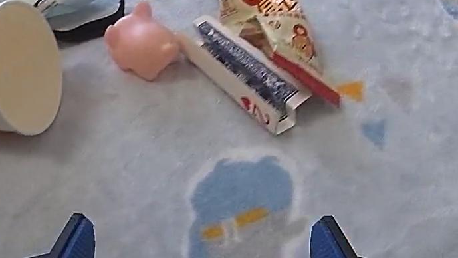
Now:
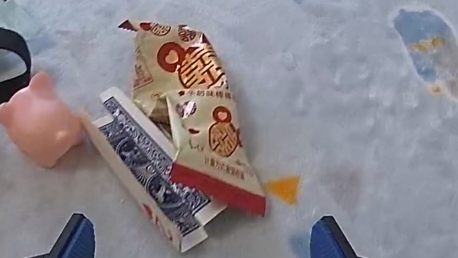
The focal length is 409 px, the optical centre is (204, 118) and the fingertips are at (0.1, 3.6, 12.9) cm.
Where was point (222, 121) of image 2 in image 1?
[300, 35]
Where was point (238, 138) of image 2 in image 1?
[313, 49]
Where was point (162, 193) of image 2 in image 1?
[257, 89]
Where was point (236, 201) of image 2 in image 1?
[318, 91]
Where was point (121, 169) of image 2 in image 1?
[219, 74]
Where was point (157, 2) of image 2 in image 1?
out of view
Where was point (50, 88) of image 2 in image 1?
[151, 15]
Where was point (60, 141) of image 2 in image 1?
[165, 52]
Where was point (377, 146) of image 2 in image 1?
[421, 63]
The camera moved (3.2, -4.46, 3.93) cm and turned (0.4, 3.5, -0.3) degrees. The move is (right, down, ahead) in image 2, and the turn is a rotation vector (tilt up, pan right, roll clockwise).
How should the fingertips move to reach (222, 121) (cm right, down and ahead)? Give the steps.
In image 1: (300, 35)
Lens distortion: small
Corrected for the turn = (300, 35) rotated by (-0.4, -3.5, 0.3) degrees = (274, 39)
Parallax in y = 39 - 121 = -82 px
Pixels from centre = 39 - 118 = -79 px
Depth = (focal length × move down - pixels from centre × move ahead) / parallax = (409 × (-4.46) - (-79) × 3.93) / (-82) = (-1824.14 - (-310.47)) / (-82) = -1513.67 / (-82) = 18.5 cm
Right of the camera = (x - centre x) × depth / focal length = (222 - 204) × 18.5 / 409 = 0.8 cm
Down from the camera = (y - centre y) × depth / focal length = (121 - 118) × 18.5 / 409 = 0.1 cm
From the fingertips = (right, down, depth) - fingertips = (0.8, 0.1, 18.5) - (0.1, 3.6, 12.9) = (0.7, -3.5, 5.6) cm
Between the fingers? no
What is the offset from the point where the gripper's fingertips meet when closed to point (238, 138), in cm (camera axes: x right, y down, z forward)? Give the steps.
In image 1: (313, 49)
Lens distortion: small
Corrected for the turn = (313, 49) rotated by (-0.4, -3.5, 0.3) degrees = (287, 53)
Parallax in y = 53 - 138 = -85 px
Pixels from centre = 53 - 118 = -65 px
Depth = (focal length × move down - pixels from centre × move ahead) / parallax = (409 × (-4.46) - (-65) × 3.93) / (-85) = (-1824.14 - (-255.45)) / (-85) = -1568.69 / (-85) = 18.5 cm
Right of the camera = (x - centre x) × depth / focal length = (238 - 204) × 18.5 / 409 = 1.5 cm
Down from the camera = (y - centre y) × depth / focal length = (138 - 118) × 18.5 / 409 = 0.9 cm
From the fingertips = (right, down, depth) - fingertips = (1.5, 0.9, 18.5) - (0.1, 3.6, 12.9) = (1.4, -2.7, 5.6) cm
Between the fingers? no
